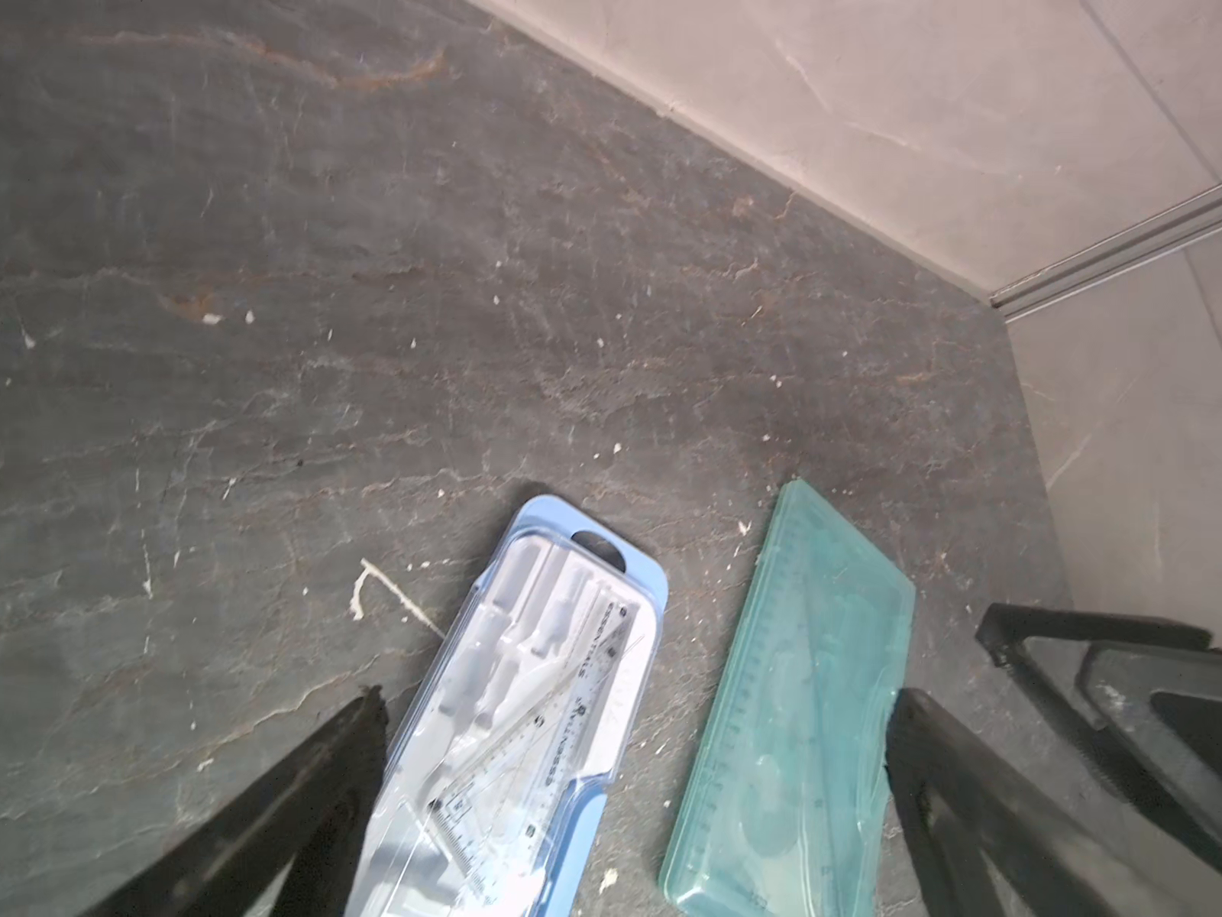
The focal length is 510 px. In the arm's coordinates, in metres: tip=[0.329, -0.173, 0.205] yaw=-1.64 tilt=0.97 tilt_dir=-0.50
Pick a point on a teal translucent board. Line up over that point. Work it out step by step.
Teal translucent board: at (779, 826)
Spot straight below the gripper: (443, 687)
Gap right in the image ≈ 0.219 m
Gap up in the image ≈ -0.082 m
Image right, in the arm's axes = (cos(yaw), sin(yaw)) = (cos(-1.64), sin(-1.64)) = (-0.069, -0.998)
Image up, in the arm's axes = (-sin(yaw), cos(yaw)) = (0.998, -0.069)
Move = gap right * image right + gap up * image up = 0.219 * (-0.069, -0.998) + (-0.082) * (0.998, -0.069) = (-0.097, -0.213) m
Goal = tip + move = (0.329, -0.173) + (-0.097, -0.213) = (0.232, -0.386) m
Distance to move = sqrt((-0.097)^2 + (-0.213)^2) = 0.234 m
Lined up already (within 0.02 m)? 0.234 >= 0.02, so no
